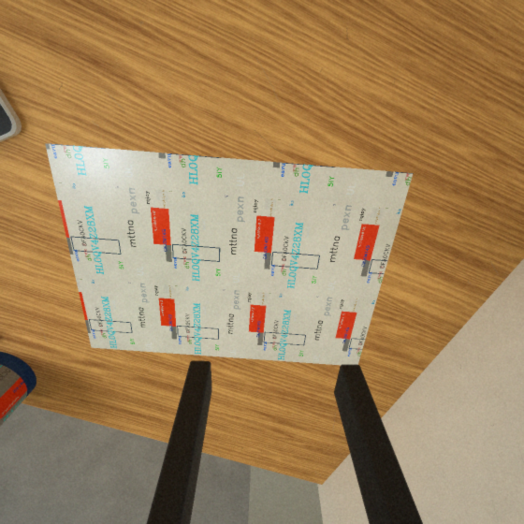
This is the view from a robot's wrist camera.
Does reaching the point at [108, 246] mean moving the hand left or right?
Left
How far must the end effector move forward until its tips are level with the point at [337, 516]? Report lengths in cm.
Approximately 9.7 cm
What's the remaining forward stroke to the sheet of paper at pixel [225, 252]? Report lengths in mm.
Approximately 164 mm
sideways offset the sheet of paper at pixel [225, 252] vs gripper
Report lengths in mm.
Left 36 mm
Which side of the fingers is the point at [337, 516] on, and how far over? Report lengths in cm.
Right 9.3 cm
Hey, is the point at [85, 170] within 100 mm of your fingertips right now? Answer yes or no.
No
